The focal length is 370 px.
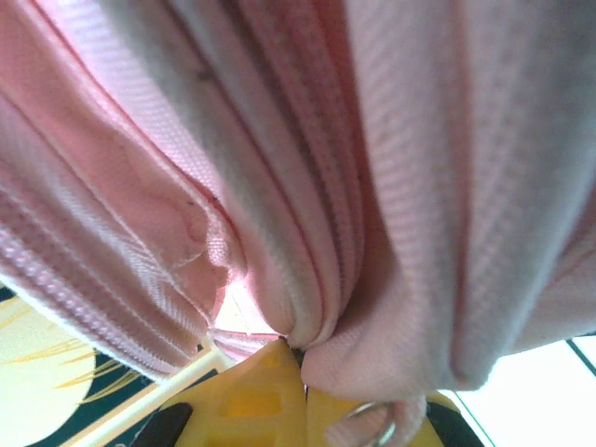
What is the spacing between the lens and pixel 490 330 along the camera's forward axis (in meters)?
0.065

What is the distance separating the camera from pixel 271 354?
8.1cm

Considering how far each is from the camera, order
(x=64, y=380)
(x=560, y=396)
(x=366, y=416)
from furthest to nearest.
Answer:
(x=64, y=380) → (x=560, y=396) → (x=366, y=416)

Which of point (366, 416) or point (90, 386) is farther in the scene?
point (90, 386)

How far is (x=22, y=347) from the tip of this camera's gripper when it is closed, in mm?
788

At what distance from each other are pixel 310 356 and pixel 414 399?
0.025 m

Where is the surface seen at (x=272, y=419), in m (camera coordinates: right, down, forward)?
(-0.004, 0.032, 0.061)

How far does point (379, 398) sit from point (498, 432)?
0.175 m

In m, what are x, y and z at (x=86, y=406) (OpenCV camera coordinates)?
(-0.379, 0.321, 0.653)

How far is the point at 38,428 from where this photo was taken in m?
0.629

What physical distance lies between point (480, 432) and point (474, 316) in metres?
0.199

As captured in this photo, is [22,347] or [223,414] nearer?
[223,414]

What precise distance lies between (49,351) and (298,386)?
0.784 meters

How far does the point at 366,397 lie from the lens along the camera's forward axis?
0.241ft

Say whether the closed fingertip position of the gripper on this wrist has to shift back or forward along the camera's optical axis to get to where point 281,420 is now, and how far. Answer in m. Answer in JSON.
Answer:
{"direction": "back", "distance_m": 0.033}

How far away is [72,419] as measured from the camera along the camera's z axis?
0.642m

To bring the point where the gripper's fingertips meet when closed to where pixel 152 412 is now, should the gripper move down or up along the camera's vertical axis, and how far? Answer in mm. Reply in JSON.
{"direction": "down", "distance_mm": 303}

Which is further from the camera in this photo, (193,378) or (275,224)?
(193,378)

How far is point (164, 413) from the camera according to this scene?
6.2cm

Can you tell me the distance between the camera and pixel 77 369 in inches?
26.40

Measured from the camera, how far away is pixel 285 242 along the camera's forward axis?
2.87 inches

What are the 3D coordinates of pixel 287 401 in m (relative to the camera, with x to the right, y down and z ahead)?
(-0.002, 0.031, 0.065)

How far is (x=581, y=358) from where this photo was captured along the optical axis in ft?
0.421

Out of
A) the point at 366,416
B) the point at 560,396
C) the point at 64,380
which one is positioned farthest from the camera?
the point at 64,380

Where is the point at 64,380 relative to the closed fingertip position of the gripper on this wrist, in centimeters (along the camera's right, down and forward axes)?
(-42.5, 24.3, 56.8)
